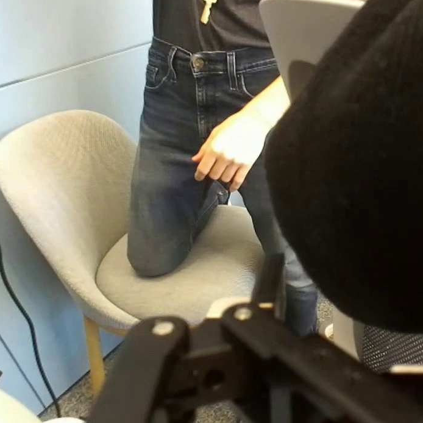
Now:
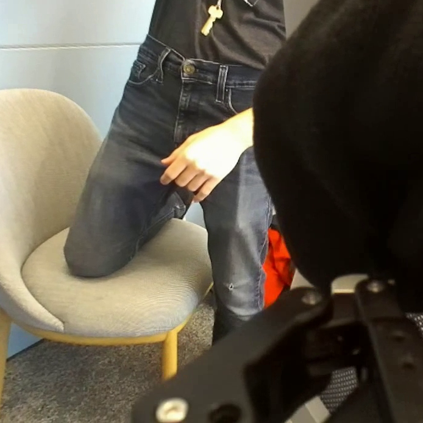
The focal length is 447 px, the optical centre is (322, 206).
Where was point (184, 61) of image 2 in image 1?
[192, 57]
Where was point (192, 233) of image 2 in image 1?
[238, 216]
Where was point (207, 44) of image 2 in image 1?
[210, 34]
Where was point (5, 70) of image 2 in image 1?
[35, 100]
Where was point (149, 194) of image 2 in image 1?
[189, 190]
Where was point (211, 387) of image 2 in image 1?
on the gripper
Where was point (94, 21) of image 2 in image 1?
[102, 32]
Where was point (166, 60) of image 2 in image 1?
[174, 58]
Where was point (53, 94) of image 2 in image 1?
[83, 113]
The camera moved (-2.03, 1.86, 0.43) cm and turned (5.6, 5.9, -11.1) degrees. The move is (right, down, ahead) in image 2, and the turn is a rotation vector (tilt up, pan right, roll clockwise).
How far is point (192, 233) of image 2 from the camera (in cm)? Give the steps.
In image 1: (238, 216)
Lens distortion: small
With the camera's turn undone = (238, 216) rotated by (-5.6, -5.9, 11.1) degrees = (184, 239)
Shift in x = 184 − 192 = -8 px, too small to triangulate
Depth ≈ 121.8 cm
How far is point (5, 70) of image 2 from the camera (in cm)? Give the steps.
In image 1: (35, 100)
Lens distortion: small
With the camera's turn undone = (35, 100) rotated by (-5.6, -5.9, 11.1) degrees = (-2, 79)
Shift in y = 79 − 70 = 9 px, too small to triangulate
Depth ≈ 94.3 cm
